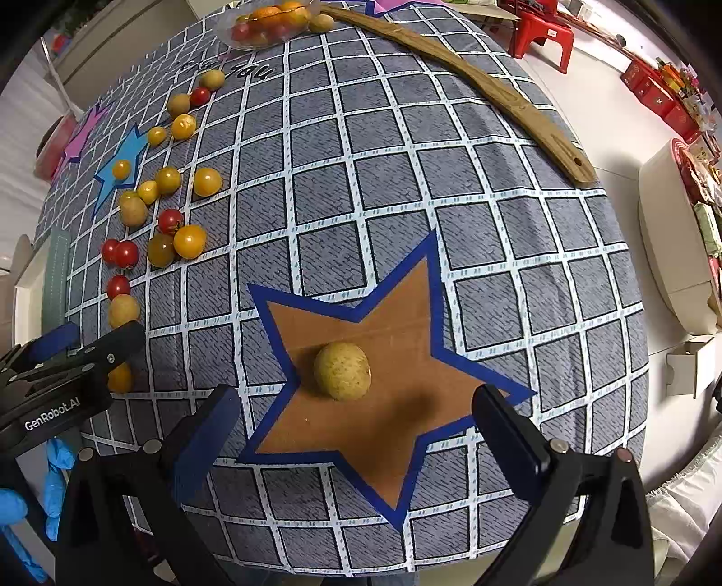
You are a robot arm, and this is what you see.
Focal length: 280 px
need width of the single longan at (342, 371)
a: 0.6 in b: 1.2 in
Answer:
b
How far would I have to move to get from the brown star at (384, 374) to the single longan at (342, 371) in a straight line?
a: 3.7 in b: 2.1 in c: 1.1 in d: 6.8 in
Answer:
c
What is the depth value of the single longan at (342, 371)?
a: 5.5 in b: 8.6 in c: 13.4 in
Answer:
a
